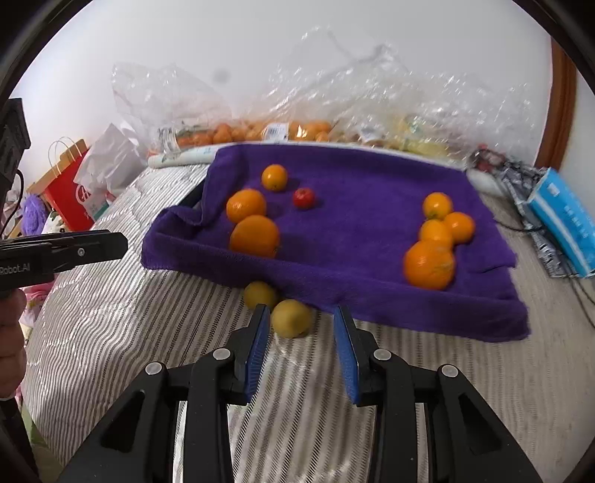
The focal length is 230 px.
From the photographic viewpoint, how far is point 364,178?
10.93 inches

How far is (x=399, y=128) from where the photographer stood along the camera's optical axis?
0.291 metres

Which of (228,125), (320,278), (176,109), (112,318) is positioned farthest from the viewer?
(228,125)

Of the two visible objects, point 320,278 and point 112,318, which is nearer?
point 320,278

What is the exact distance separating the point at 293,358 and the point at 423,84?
0.420 m

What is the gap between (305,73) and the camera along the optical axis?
0.308 m

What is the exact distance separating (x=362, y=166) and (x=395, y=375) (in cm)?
26.9

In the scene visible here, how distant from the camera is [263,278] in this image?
16.6cm

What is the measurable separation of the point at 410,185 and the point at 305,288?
0.672ft

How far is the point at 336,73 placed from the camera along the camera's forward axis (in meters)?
0.304

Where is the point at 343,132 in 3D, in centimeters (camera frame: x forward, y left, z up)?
(32.3, -6.6, 19.2)

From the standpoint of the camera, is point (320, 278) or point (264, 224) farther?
point (264, 224)

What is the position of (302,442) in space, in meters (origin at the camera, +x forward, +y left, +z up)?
(0.107, 0.000, -0.118)

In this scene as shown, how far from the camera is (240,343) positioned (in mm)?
86

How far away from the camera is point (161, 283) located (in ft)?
0.651

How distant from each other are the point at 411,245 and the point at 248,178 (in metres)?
0.225

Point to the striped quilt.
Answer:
(123, 304)

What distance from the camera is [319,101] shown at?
33.9 centimetres
